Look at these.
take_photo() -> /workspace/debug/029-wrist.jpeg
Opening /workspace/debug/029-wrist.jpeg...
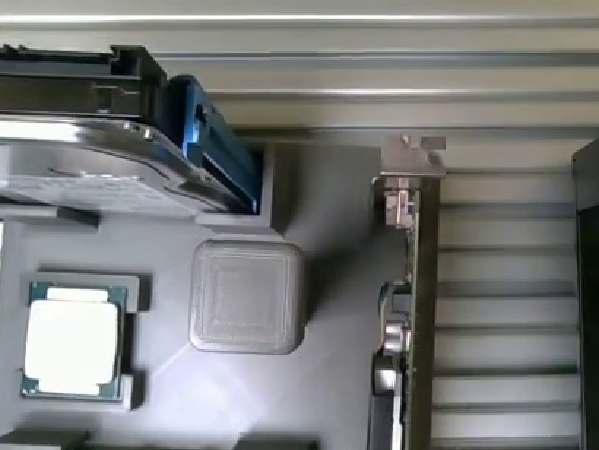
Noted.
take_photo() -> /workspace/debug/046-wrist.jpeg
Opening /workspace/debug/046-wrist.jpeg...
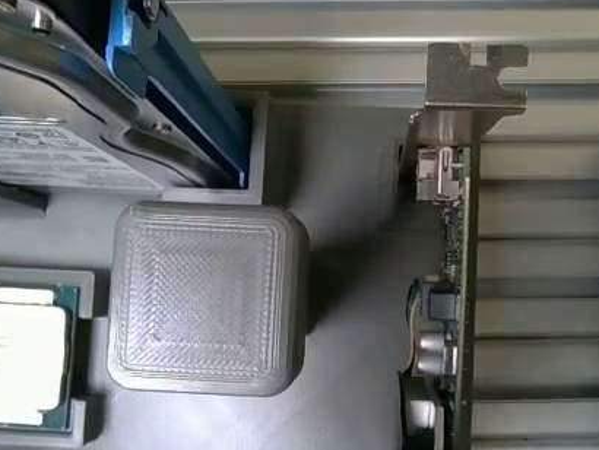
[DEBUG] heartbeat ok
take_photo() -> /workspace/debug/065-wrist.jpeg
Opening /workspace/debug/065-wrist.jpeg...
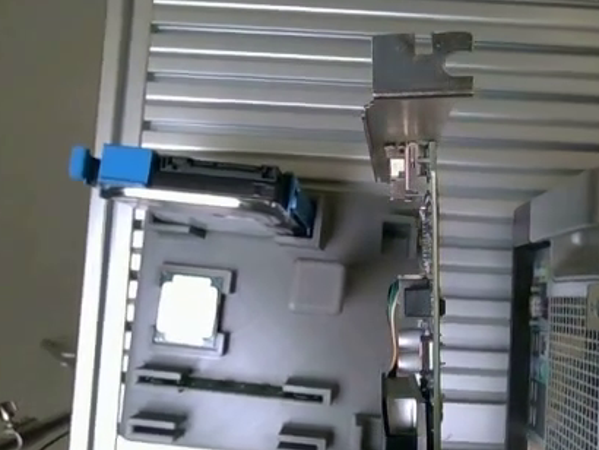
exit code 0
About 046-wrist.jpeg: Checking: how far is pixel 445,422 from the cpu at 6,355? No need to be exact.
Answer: roughly 6 in
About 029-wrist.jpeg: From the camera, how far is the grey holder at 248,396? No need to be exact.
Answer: roughly 11 in
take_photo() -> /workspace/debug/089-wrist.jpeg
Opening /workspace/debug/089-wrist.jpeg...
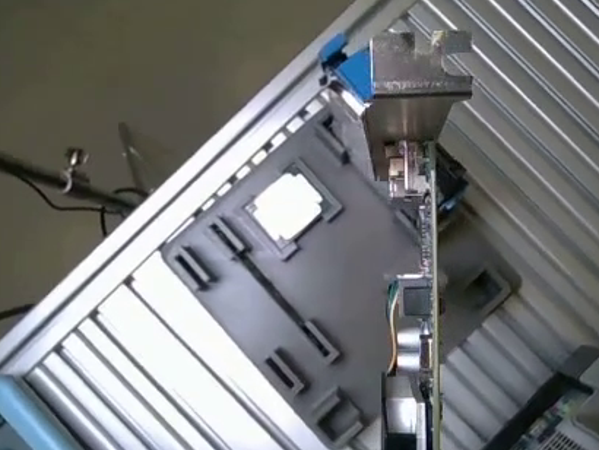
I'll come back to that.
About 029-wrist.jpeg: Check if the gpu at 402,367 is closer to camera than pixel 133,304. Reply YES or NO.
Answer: YES
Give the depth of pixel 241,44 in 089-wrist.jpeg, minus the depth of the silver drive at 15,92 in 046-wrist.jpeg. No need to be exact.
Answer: 50 in
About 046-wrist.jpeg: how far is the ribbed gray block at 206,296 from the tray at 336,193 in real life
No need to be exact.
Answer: roughly 6 in
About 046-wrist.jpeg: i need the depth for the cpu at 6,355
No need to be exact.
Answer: roughly 9 in
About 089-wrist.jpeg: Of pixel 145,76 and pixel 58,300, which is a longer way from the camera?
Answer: pixel 145,76
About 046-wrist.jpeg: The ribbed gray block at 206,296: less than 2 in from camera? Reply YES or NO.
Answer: NO
